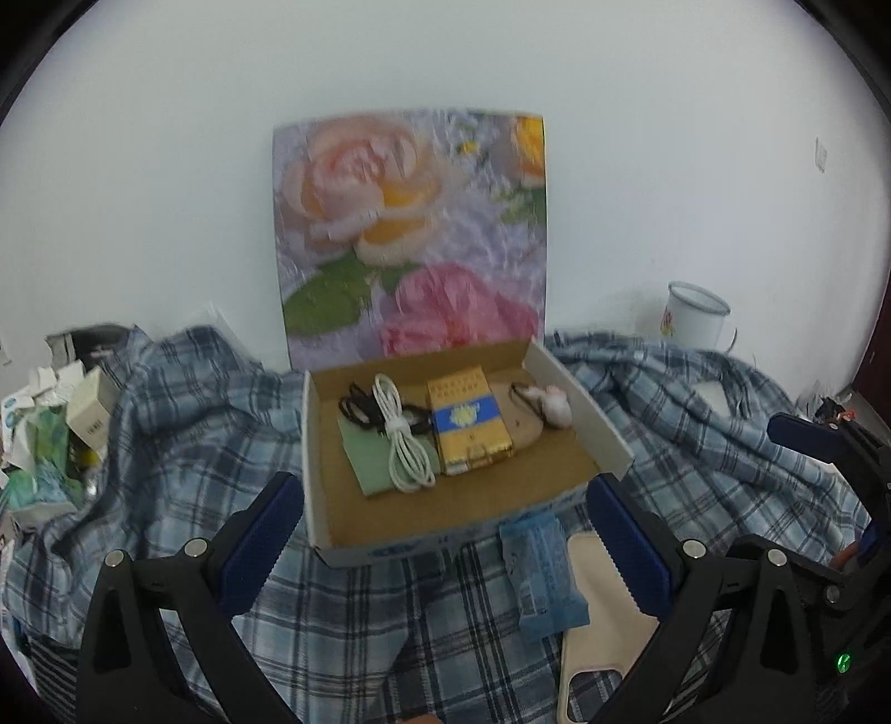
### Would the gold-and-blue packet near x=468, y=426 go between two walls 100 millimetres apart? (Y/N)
Y.

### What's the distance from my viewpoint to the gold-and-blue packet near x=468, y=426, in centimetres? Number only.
27.2

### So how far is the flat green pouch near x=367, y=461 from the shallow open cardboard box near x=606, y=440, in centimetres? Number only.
20.1

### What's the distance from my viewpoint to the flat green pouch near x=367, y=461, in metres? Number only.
0.268

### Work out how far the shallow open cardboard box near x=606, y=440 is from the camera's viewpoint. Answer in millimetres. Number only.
264

